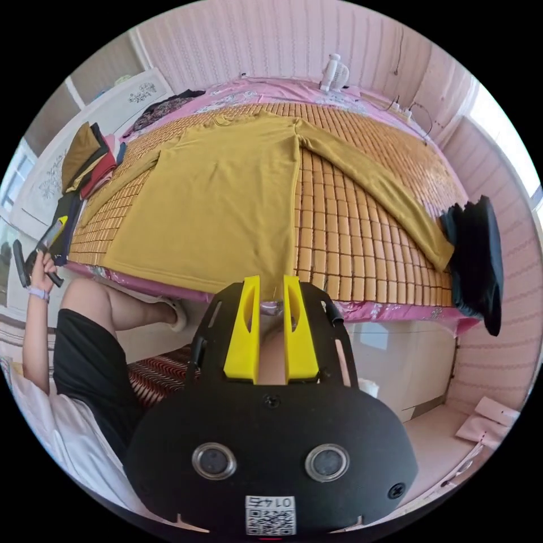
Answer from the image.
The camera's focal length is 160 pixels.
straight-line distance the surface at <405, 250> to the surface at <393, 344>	854 mm
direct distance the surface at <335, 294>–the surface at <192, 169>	471 mm
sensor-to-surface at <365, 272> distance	260 mm
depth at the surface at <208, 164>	348 mm
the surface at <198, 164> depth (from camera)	352 mm
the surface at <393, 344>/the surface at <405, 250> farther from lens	the surface at <393, 344>
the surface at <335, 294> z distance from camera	254 mm
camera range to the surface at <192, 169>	348 mm
